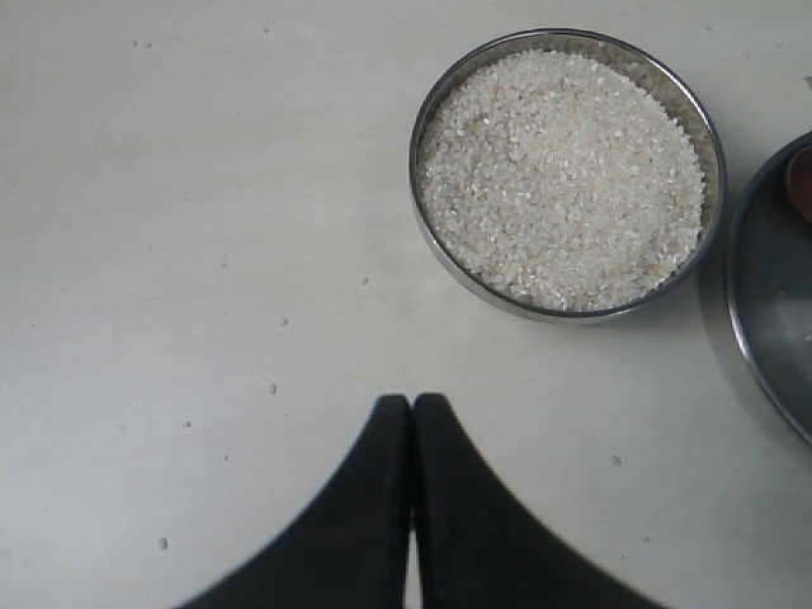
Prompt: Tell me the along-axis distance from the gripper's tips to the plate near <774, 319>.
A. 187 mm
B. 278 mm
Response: A

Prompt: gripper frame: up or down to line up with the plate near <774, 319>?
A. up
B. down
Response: B

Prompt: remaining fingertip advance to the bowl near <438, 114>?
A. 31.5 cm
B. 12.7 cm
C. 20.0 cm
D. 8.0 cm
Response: C

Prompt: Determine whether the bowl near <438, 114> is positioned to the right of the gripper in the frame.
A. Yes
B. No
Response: A

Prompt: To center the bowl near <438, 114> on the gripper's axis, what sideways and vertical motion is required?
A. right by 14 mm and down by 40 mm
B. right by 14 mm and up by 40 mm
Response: B

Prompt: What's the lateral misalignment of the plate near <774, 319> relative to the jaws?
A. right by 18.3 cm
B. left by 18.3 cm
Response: A

